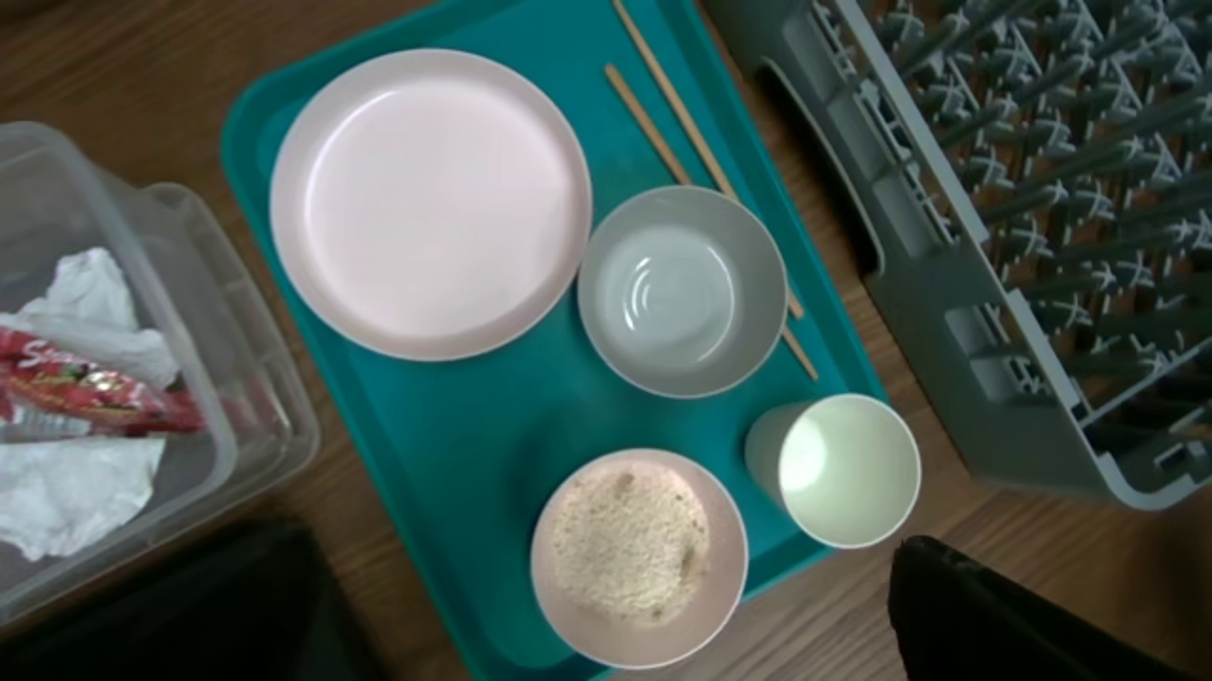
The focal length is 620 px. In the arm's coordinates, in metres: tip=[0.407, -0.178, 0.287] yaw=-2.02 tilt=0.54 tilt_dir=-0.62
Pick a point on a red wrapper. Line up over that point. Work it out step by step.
Red wrapper: pixel (52, 379)
Where the gripper would land: (558, 428)
Error right in the image ~ -0.255 m
Error up in the image ~ 0.028 m
Image right, in the arm's axes = (cos(yaw), sin(yaw)) = (cos(-2.02), sin(-2.02)) = (-0.434, -0.901)
Image up, in the arm's axes = (-sin(yaw), cos(yaw)) = (0.901, -0.434)
Move = error right * image right + error up * image up = -0.255 * (-0.434, -0.901) + 0.028 * (0.901, -0.434) = (0.136, 0.218) m
Goal = tip + move = (0.407, -0.178) + (0.136, 0.218) = (0.543, 0.040) m
Length of the move = sqrt(0.136**2 + 0.218**2) = 0.257 m
Lined up before moving (within 0.02 m)? 0.257 >= 0.02, so no
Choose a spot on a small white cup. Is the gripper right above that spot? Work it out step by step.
Small white cup: pixel (830, 447)
Where the gripper would land: (558, 428)
Error right in the image ~ 0.157 m
Error up in the image ~ -0.008 m
Image right, in the arm's axes = (cos(yaw), sin(yaw)) = (cos(-2.02), sin(-2.02)) = (-0.434, -0.901)
Image up, in the arm's axes = (-sin(yaw), cos(yaw)) = (0.901, -0.434)
Move = error right * image right + error up * image up = 0.157 * (-0.434, -0.901) + (-0.008) * (0.901, -0.434) = (-0.075, -0.138) m
Goal = tip + move = (0.407, -0.178) + (-0.075, -0.138) = (0.332, -0.316) m
Length of the move = sqrt((-0.075)**2 + (-0.138)**2) = 0.157 m
Lined up (within 0.02 m)? 0.157 >= 0.02, so no
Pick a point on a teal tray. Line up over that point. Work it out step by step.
Teal tray: pixel (474, 428)
Where the gripper would land: (558, 428)
Error right in the image ~ -0.051 m
Error up in the image ~ 0.001 m
Image right, in the arm's axes = (cos(yaw), sin(yaw)) = (cos(-2.02), sin(-2.02)) = (-0.434, -0.901)
Image up, in the arm's axes = (-sin(yaw), cos(yaw)) = (0.901, -0.434)
Move = error right * image right + error up * image up = -0.051 * (-0.434, -0.901) + 0.001 * (0.901, -0.434) = (0.023, 0.046) m
Goal = tip + move = (0.407, -0.178) + (0.023, 0.046) = (0.430, -0.132) m
Length of the move = sqrt(0.023**2 + 0.046**2) = 0.051 m
Lined up before moving (within 0.02 m)? 0.051 >= 0.02, so no
